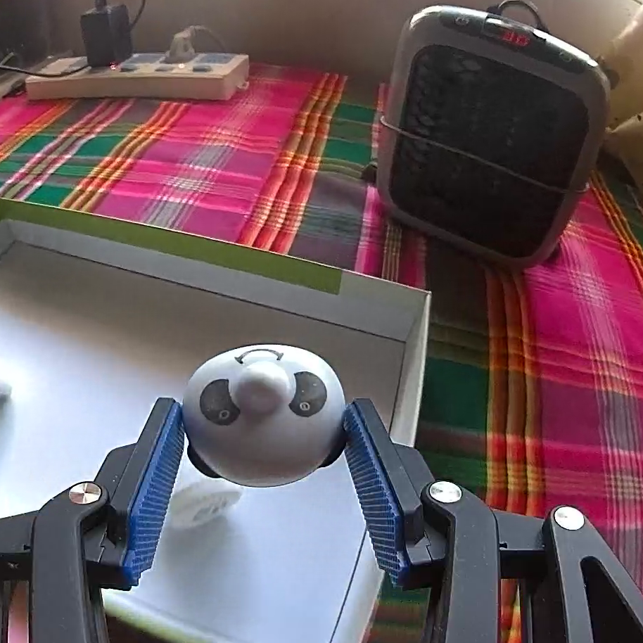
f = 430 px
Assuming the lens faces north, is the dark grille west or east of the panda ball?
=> east
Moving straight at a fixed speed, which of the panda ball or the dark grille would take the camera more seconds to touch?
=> the dark grille
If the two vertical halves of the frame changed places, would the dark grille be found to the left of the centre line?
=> yes
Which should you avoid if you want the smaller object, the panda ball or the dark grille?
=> the dark grille
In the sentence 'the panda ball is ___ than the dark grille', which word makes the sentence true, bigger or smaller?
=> smaller
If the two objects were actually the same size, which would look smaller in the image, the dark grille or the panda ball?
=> the dark grille
